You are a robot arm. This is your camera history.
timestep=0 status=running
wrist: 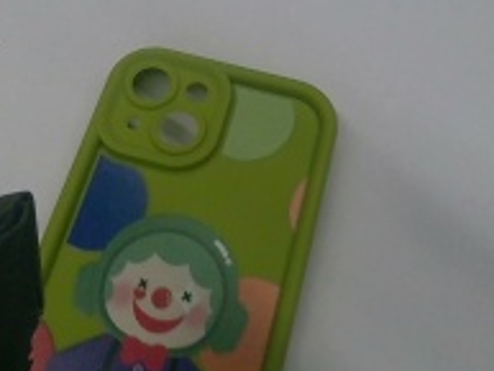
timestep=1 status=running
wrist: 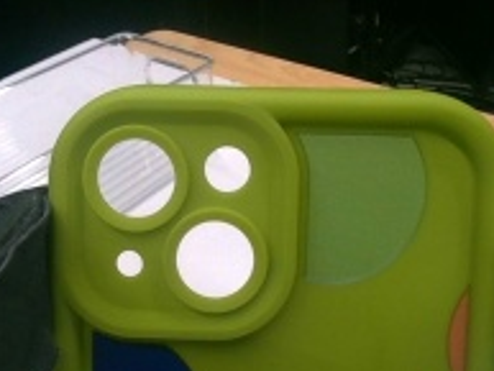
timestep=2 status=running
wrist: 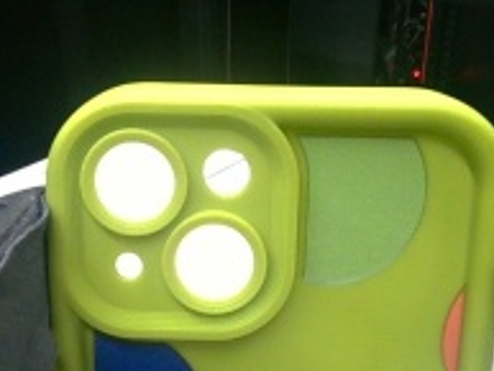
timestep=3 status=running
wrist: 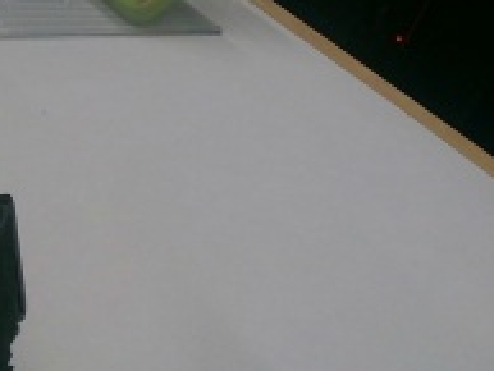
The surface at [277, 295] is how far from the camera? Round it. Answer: 25 cm
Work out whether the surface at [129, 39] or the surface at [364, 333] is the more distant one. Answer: The surface at [129, 39]
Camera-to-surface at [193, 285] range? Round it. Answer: 24 cm
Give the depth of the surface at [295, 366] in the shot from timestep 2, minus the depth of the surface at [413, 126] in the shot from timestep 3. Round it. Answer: -38 cm
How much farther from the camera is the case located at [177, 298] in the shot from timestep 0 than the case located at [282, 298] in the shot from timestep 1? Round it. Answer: 7 cm
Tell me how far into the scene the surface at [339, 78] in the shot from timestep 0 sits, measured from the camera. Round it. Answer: 20 cm
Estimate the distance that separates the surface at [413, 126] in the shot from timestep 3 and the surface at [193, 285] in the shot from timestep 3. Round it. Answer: 30 cm
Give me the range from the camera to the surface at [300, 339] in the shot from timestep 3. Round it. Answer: 24 cm
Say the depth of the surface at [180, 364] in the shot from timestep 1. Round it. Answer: 9 cm
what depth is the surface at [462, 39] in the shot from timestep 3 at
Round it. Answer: 182 cm
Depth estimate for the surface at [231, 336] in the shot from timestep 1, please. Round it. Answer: 9 cm
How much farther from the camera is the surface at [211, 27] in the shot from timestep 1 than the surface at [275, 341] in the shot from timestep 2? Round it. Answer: 151 cm
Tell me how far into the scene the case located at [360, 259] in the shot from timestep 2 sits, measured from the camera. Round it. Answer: 9 cm
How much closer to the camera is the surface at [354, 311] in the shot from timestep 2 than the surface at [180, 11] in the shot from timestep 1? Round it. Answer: 138 cm
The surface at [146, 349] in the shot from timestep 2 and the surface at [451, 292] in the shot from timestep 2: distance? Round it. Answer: 5 cm
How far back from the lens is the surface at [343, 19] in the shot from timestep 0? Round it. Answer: 21 cm
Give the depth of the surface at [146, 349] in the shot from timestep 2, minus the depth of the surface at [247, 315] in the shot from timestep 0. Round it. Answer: -7 cm
